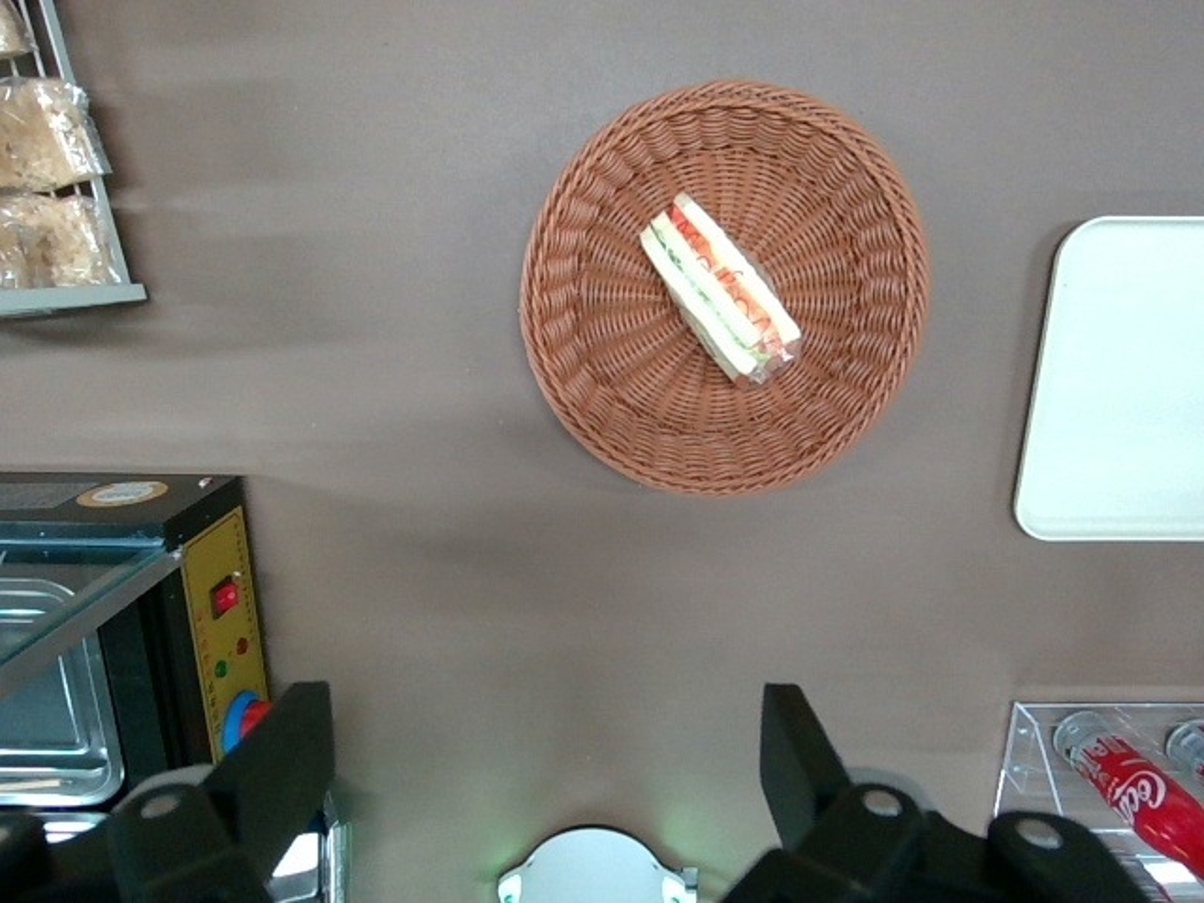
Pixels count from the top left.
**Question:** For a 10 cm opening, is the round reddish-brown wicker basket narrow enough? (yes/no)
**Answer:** no

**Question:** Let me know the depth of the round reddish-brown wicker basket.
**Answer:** 58.4 cm

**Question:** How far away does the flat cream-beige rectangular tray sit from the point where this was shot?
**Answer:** 59.5 cm

